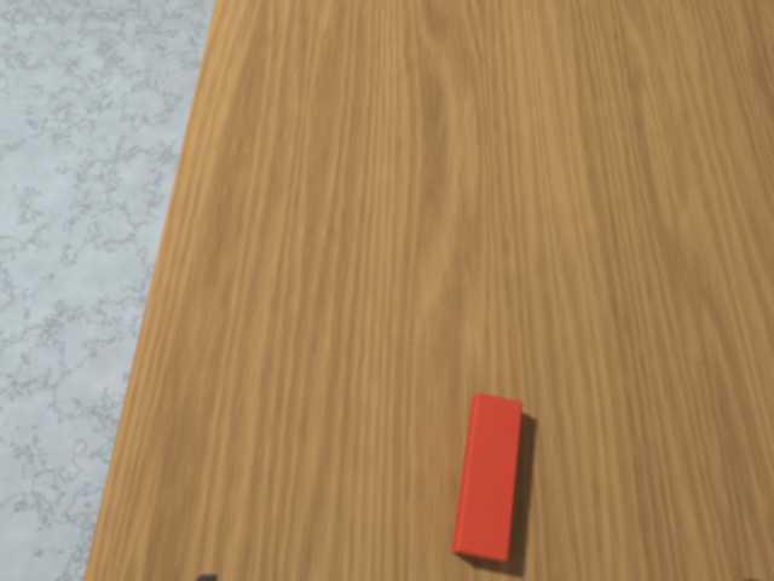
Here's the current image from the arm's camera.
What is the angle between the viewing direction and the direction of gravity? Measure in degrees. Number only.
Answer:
25
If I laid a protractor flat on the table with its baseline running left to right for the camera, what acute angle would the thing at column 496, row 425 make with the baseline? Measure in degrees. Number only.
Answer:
79
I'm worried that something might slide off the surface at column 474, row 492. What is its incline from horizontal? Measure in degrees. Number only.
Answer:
0
